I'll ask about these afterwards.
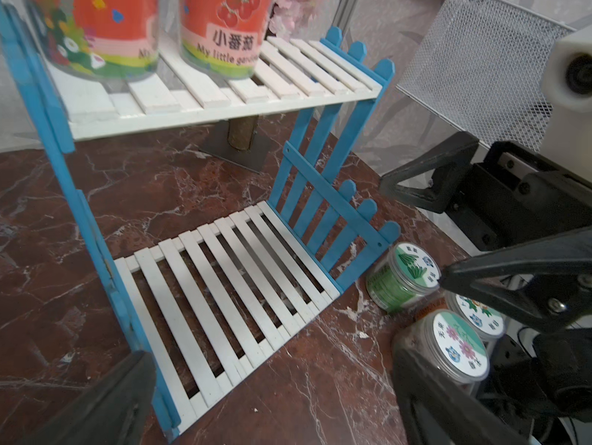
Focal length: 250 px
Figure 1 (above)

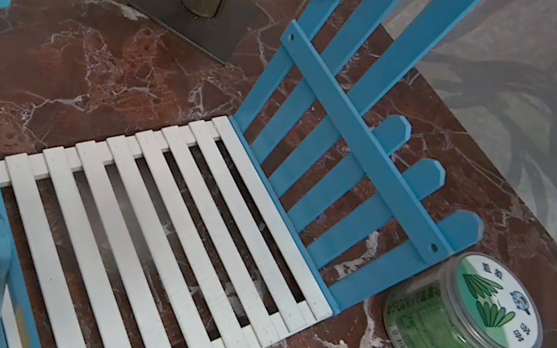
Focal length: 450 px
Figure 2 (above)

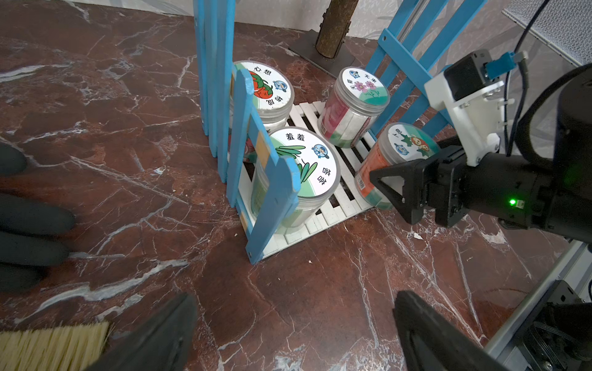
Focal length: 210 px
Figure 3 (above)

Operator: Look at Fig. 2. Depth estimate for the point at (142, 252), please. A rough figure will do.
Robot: About 15 in.
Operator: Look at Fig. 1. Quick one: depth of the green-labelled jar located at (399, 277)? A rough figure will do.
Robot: About 16 in.
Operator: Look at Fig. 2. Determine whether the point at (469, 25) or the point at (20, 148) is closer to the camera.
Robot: The point at (20, 148).
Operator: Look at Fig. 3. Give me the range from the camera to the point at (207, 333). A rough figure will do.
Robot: About 8 in.
